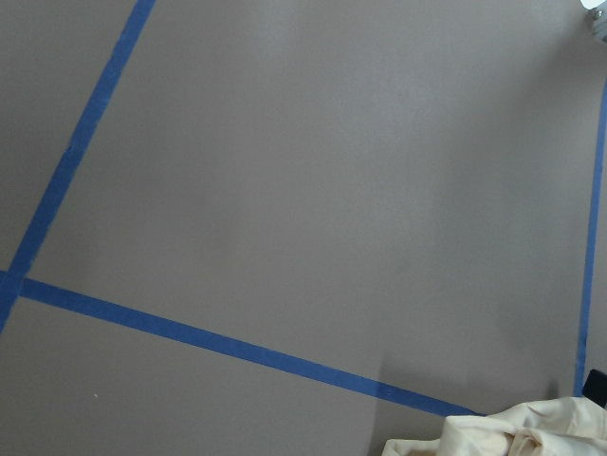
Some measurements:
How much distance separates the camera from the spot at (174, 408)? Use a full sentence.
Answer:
The spot at (174, 408) lies at roughly 24.6 centimeters from the camera.
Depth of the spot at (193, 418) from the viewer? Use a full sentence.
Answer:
Measured from the camera, the spot at (193, 418) is 24.8 centimeters away.
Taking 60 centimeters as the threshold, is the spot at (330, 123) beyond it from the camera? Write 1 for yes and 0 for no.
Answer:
0
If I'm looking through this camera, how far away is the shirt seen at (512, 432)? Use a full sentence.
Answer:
The shirt seen at (512, 432) sits 29.1 centimeters from the camera.
